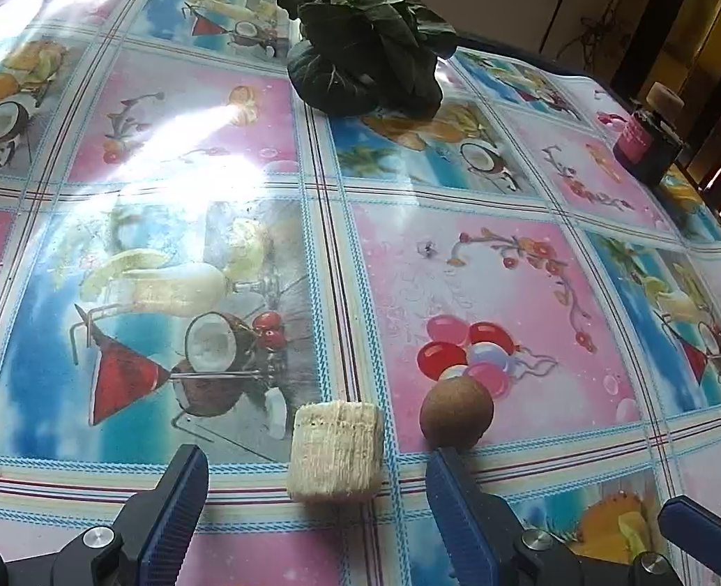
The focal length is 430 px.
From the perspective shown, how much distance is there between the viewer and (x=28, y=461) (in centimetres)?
10.5

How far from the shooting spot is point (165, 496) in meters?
0.083

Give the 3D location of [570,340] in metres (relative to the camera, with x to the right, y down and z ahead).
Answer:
(0.100, 0.019, 0.186)

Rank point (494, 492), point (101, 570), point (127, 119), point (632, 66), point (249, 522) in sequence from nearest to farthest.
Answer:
point (101, 570) < point (249, 522) < point (494, 492) < point (127, 119) < point (632, 66)

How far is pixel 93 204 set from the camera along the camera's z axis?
0.180 m

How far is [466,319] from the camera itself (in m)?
0.178

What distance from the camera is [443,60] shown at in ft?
1.258

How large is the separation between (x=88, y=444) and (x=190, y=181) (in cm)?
13.5

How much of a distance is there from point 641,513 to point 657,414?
0.178 feet

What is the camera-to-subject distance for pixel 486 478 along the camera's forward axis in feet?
0.450

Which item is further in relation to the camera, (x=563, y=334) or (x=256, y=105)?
(x=256, y=105)

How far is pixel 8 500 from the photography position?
9.4 centimetres

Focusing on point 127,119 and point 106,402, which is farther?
point 127,119

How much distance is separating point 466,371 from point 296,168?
0.134 m

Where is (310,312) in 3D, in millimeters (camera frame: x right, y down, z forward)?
(-19, 7, 164)

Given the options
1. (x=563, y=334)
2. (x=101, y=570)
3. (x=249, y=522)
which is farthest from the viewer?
(x=563, y=334)

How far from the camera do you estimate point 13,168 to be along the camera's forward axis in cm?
16.8

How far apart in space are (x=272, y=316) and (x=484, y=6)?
1.243m

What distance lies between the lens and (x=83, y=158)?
19.3 cm

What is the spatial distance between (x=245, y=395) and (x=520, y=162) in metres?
0.241

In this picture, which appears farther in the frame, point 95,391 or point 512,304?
point 512,304

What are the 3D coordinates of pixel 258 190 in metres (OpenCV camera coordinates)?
(-0.049, -0.051, 0.202)
